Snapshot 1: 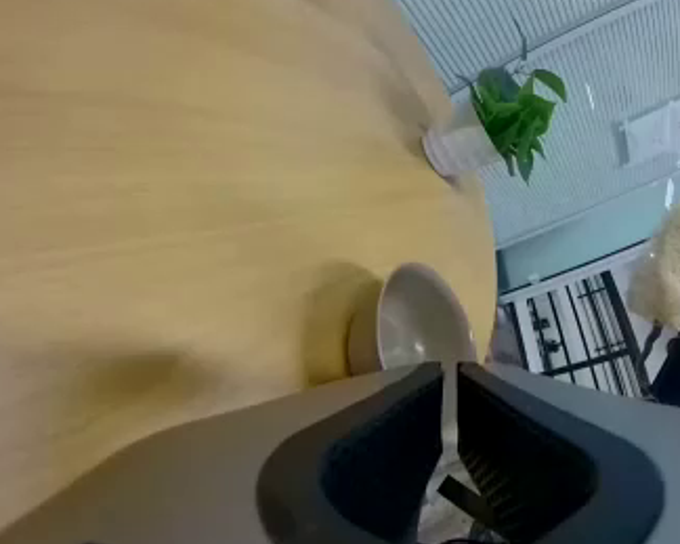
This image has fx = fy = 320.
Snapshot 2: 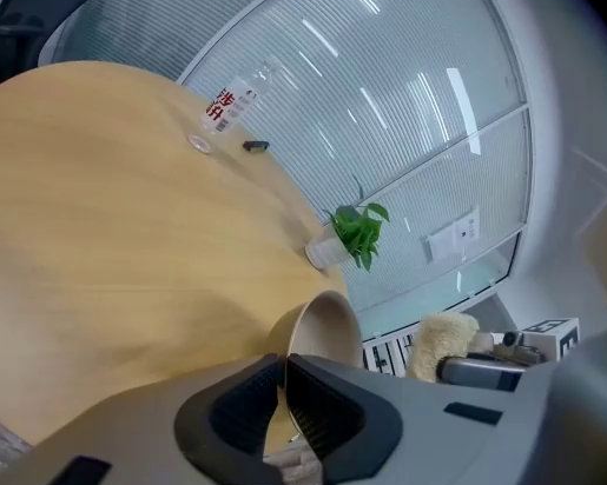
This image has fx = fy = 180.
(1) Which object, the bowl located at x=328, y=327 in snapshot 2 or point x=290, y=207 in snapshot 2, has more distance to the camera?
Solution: Point x=290, y=207 in snapshot 2, it's more distant.
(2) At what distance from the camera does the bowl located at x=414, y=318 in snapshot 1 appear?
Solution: I'd estimate 26.0 centimetres.
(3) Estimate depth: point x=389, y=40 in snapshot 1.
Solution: The camera is 47.1 centimetres from point x=389, y=40 in snapshot 1.
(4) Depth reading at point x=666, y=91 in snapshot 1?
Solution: Its depth is about 59.8 centimetres.
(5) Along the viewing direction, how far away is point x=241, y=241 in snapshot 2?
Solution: Somewhere near 26.9 centimetres.
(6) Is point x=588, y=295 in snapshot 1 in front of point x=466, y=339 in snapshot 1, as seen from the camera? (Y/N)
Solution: N
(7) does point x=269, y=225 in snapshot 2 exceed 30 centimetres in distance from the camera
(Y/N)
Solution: Y
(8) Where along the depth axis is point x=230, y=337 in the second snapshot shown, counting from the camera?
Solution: 16.1 centimetres or so.
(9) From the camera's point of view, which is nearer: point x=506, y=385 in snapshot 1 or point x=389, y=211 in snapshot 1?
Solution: Point x=506, y=385 in snapshot 1 is the nearer one.
